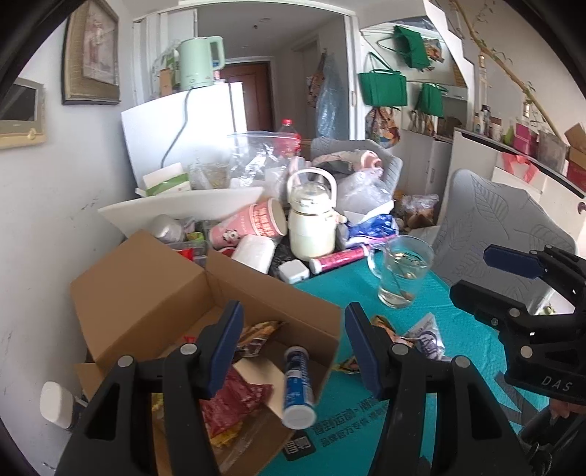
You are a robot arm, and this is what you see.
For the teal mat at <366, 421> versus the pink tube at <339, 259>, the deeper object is the pink tube.
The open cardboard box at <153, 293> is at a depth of 28.9 centimeters.
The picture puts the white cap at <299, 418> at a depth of 14.8 centimeters.
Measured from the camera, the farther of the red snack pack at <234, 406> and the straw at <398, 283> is the straw.
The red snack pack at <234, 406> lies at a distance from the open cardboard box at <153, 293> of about 20.3 centimeters.
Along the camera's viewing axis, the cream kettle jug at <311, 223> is 43.1 centimeters out.
